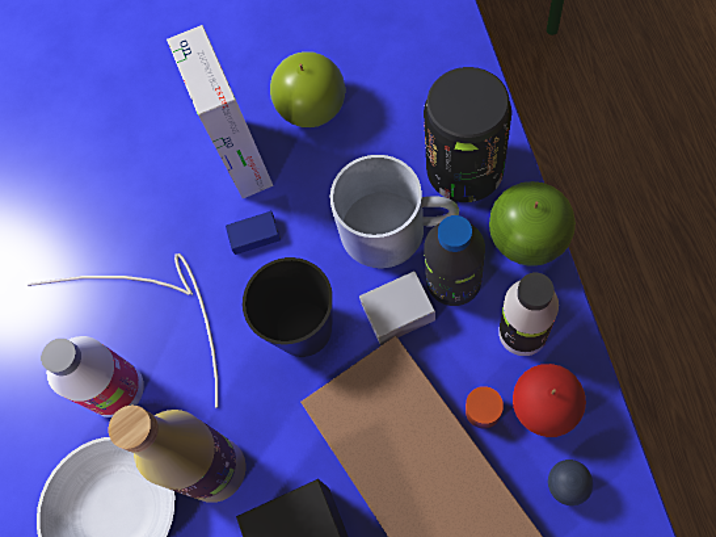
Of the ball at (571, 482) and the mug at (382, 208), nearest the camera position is the ball.
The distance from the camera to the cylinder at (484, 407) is 77 cm.
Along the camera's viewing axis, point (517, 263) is 82 cm out.
